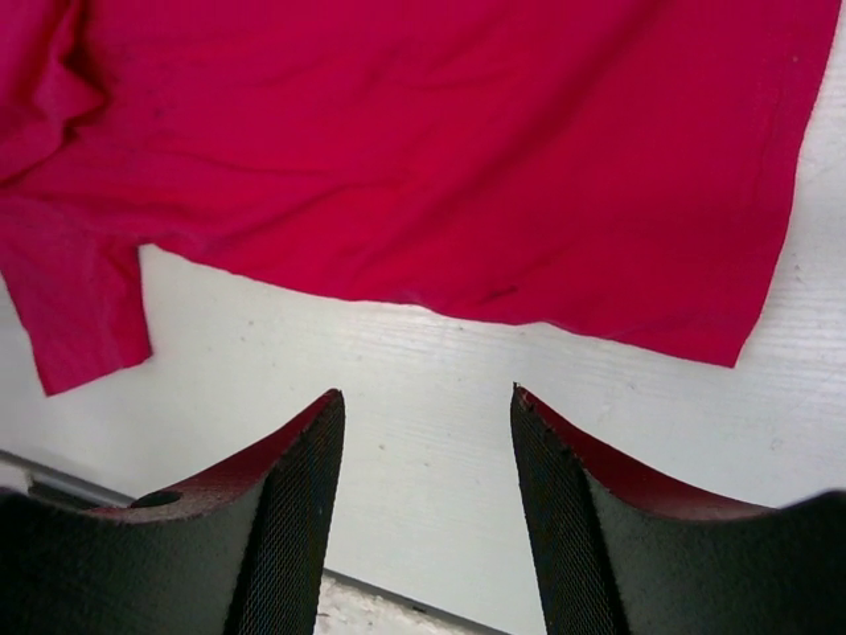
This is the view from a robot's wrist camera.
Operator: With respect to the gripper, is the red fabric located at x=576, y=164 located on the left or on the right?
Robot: right
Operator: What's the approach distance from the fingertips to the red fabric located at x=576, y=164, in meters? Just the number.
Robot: 0.122
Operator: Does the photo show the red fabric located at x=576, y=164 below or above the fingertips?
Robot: above
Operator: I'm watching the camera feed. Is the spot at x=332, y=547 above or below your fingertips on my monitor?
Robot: below
